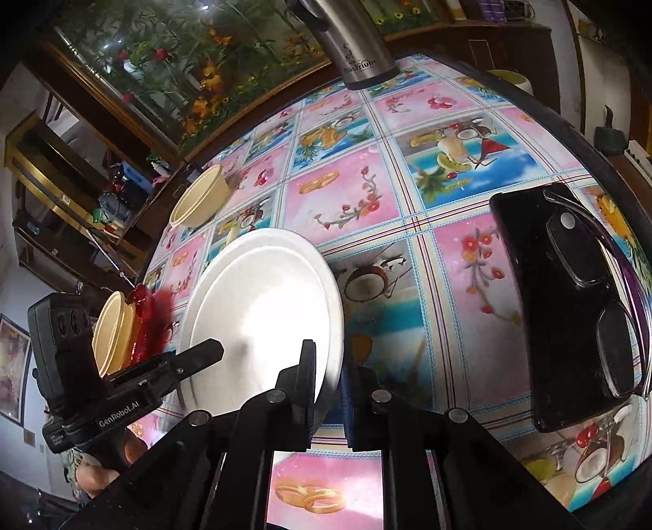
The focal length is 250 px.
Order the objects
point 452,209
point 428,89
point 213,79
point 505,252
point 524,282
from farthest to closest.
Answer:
point 213,79
point 428,89
point 452,209
point 505,252
point 524,282

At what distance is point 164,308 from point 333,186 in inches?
12.67

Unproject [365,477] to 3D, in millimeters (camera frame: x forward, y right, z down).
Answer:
(113, 26, 115)

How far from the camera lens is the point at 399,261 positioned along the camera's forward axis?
17.6 cm

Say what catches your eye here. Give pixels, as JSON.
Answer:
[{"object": "black smartphone", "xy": [567, 314]}]

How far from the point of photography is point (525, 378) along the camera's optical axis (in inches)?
3.79

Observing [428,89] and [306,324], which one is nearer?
[306,324]

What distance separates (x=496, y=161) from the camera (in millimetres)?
165

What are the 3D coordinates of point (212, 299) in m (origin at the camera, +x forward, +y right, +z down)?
(0.200, -0.094, 0.015)

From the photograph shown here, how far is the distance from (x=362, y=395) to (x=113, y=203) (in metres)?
2.094

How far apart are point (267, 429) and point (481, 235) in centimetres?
17.2

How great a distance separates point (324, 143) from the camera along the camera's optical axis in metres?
0.325

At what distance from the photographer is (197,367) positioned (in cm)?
15.9

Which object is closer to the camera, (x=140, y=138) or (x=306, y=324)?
(x=306, y=324)

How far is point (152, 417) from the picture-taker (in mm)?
236

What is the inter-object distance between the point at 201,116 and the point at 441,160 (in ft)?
4.773

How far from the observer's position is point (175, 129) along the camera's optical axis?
1.160 m

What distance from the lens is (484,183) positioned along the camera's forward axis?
6.46 inches
